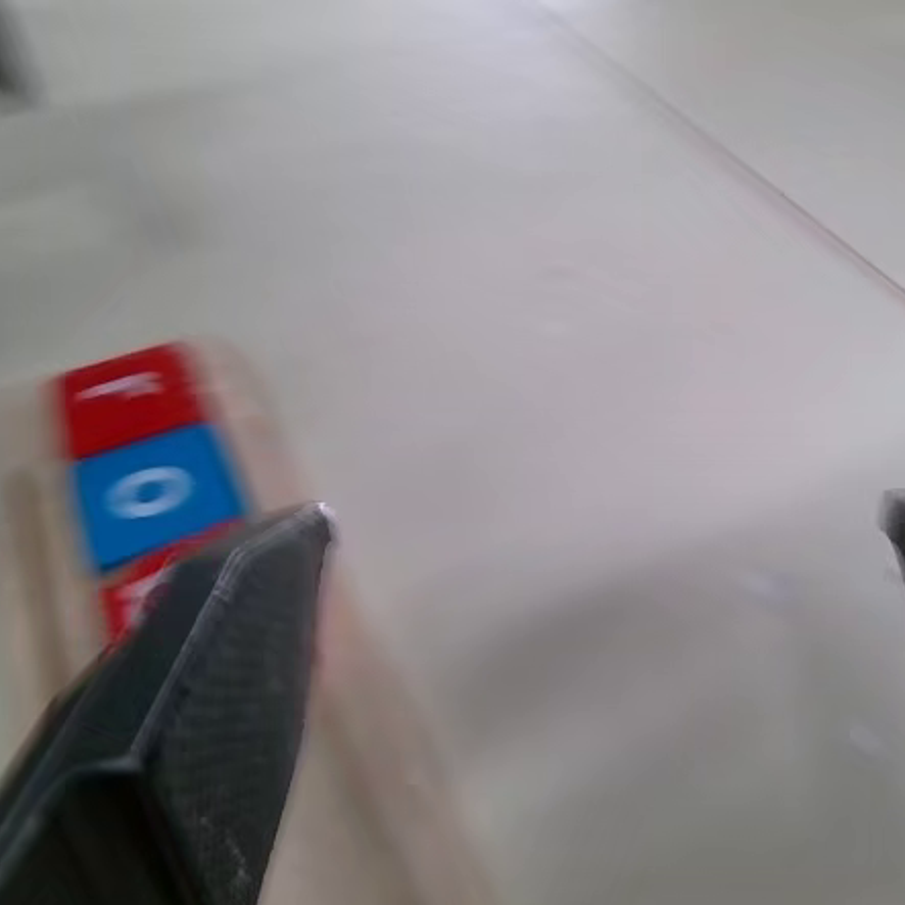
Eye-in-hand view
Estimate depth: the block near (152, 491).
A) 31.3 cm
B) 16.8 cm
B
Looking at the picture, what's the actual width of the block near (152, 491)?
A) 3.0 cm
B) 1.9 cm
A
